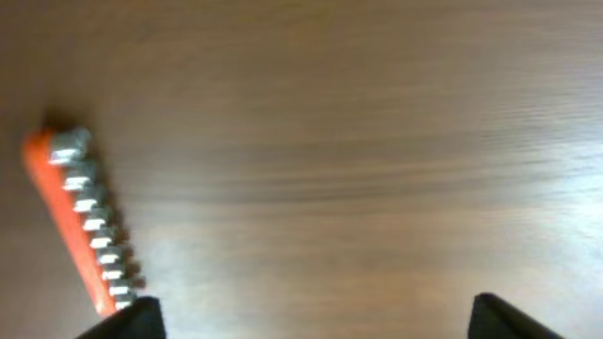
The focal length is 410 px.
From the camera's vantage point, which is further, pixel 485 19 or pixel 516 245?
pixel 516 245

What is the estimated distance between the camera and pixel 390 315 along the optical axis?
0.872 feet

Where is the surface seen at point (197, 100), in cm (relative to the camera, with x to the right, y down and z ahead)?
(-5.0, -3.3, 20.2)

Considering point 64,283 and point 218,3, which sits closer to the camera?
point 218,3

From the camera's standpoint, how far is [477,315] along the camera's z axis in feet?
0.29

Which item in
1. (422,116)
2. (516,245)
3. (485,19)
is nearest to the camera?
(485,19)

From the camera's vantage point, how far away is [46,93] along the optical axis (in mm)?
205

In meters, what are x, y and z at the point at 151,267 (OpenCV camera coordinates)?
(-0.091, 0.060, 0.256)

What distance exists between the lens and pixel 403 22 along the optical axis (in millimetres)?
179

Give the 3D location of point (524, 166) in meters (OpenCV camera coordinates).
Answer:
(0.117, -0.001, 0.209)

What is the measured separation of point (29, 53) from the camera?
0.643 ft

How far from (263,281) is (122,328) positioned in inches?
7.19

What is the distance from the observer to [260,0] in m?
0.18

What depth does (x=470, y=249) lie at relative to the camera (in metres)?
0.24

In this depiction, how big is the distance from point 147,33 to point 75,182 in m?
0.09

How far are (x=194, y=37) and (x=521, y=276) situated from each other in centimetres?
22.7

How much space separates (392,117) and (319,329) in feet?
0.51

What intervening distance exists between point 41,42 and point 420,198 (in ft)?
0.66

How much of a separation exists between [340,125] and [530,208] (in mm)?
116

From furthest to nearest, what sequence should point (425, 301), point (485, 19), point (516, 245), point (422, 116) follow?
1. point (425, 301)
2. point (516, 245)
3. point (422, 116)
4. point (485, 19)

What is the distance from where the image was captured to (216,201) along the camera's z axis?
9.03 inches

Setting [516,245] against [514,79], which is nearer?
[514,79]

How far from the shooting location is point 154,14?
7.24 inches
